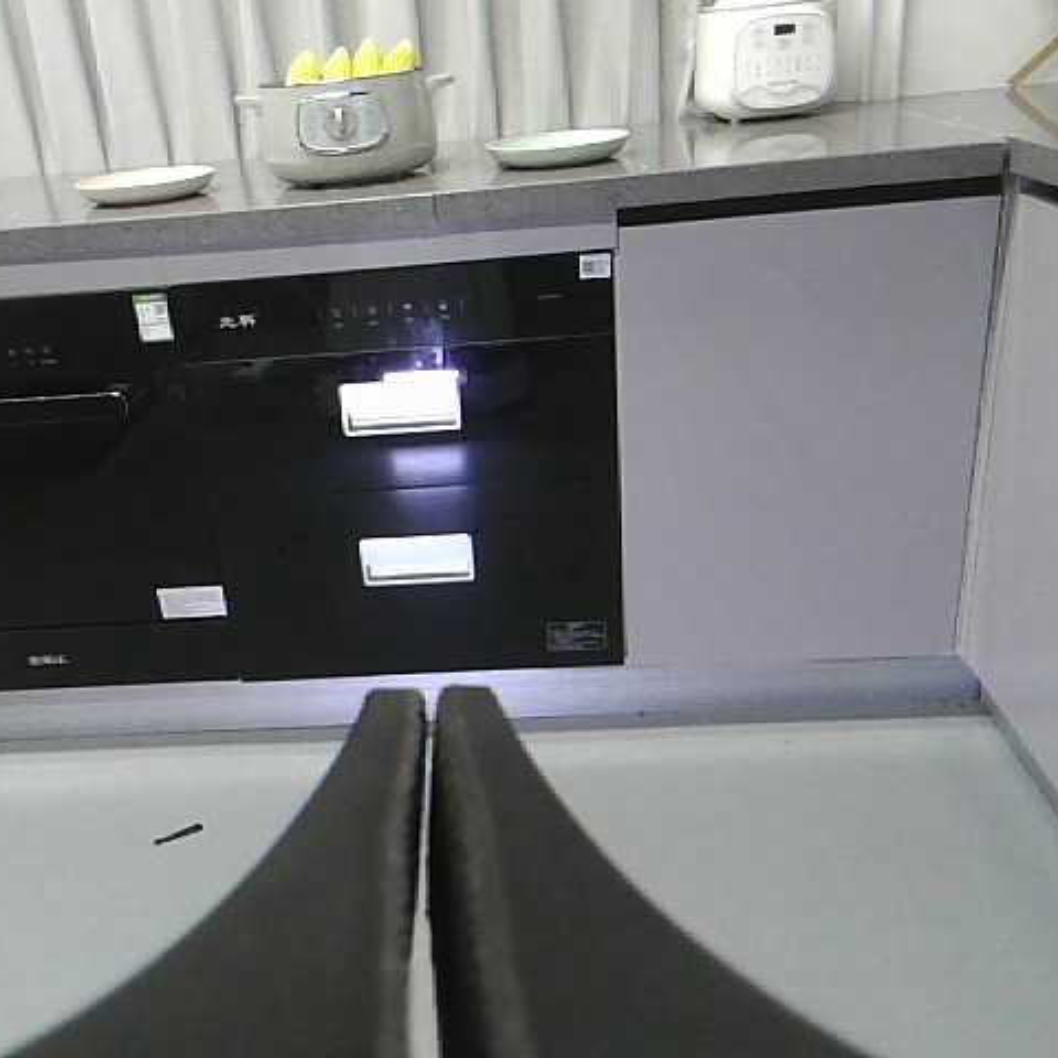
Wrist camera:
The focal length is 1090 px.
Physically, the pot is about 0.24 metres in length.
The distance separating the cream plate at pixel (170, 181) and the pot at pixel (351, 131) is roughly 0.26 metres.
